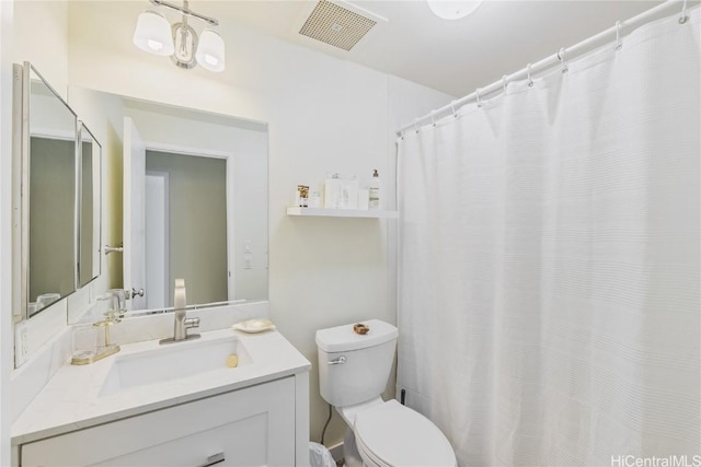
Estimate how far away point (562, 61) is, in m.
1.065
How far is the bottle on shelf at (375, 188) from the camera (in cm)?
167.8
